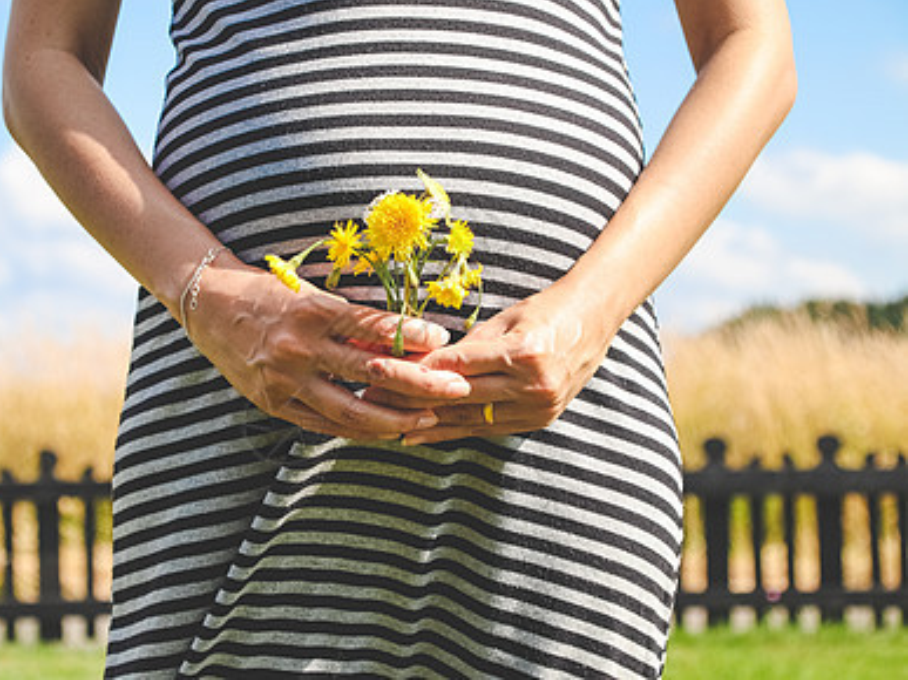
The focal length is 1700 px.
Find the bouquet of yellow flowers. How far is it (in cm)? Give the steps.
Pixel: (402, 254)
Edge pixels: (268, 256), (482, 266)
Size in the image = √((482 − 268)² + (266 − 256)²) = 214 px
True size ≈ 13.0 cm
Distance = focal length × true size / size in the image = 1700 × 13.0 / 214 = 103.3 cm
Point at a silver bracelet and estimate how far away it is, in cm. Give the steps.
Pixel: (195, 282)
Edge pixels: (179, 322), (217, 247)
Size in the image = √((217 − 179)² + (322 − 247)²) = 84 px
True size ≈ 5.3 cm
Distance = focal length × true size / size in the image = 1700 × 5.3 / 84 = 107.3 cm
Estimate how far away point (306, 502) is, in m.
1.12
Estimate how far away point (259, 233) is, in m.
1.12
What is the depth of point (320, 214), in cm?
110.5
